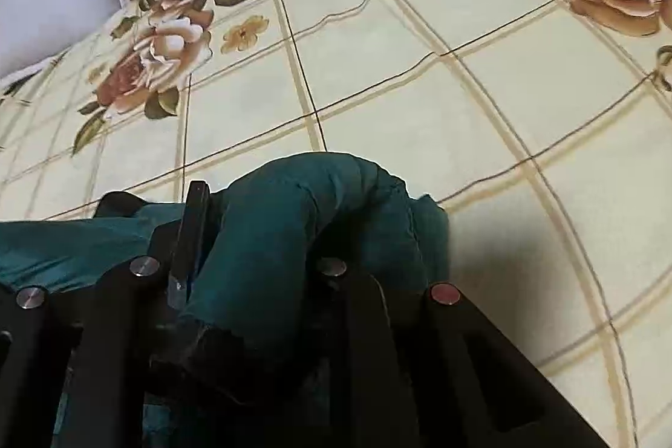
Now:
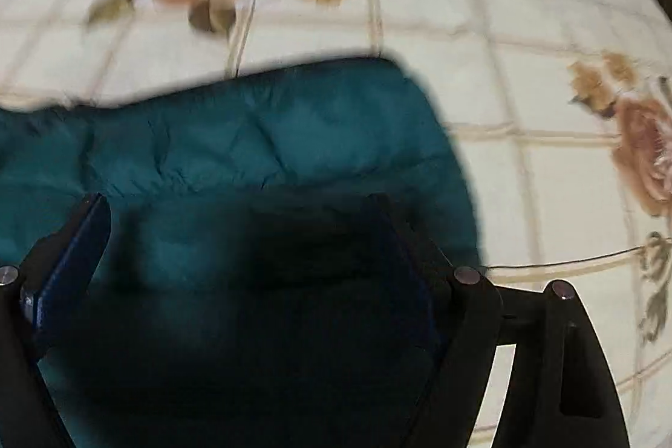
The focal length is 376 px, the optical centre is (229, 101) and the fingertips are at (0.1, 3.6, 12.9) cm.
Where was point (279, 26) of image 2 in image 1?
[212, 82]
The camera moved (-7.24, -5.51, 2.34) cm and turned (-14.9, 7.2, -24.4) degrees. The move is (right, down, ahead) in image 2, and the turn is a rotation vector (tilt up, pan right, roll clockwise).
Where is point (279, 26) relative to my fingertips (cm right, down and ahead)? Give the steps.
Same point in image 1: (212, 82)
Lens distortion: small
Without the rotation = (212, 82) rotated by (14.9, -7.2, 24.4) degrees = (195, -34)
Disparity in x = 195 - 279 = -84 px
Pixels from centre = 195 - 229 = -34 px
Depth = (focal length * move right - pixels from centre * move ahead) / disparity = (376 * (-7.24) - (-34) * 2.34) / (-84) = (-2722.24 - (-79.56)) / (-84) = -2642.68 / (-84) = 31.5 cm
Right of the camera ~ 4.3 cm
Down from the camera ~ -6.4 cm
Offset = (right, down, depth) - fingertips = (4.3, -6.4, 31.5) - (0.1, 3.6, 12.9) = (4.2, -10.0, 18.6) cm
Between the fingers? no
